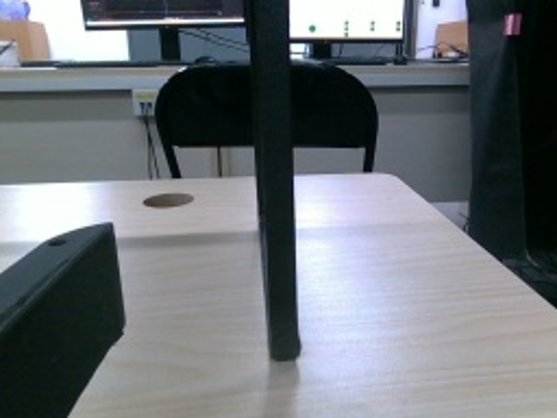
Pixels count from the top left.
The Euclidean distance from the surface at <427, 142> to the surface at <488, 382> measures 1516 millimeters.
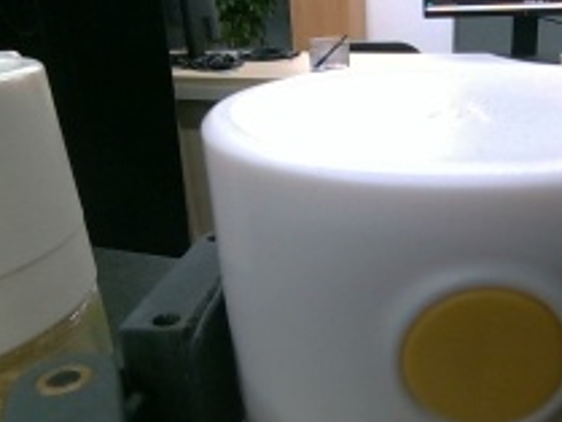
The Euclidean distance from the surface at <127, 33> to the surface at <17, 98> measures 1366 millimeters.
